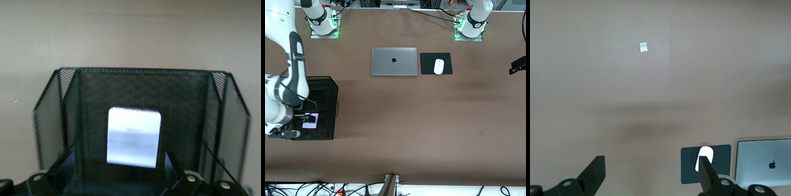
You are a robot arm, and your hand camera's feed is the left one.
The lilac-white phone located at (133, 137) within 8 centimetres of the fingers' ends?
Yes
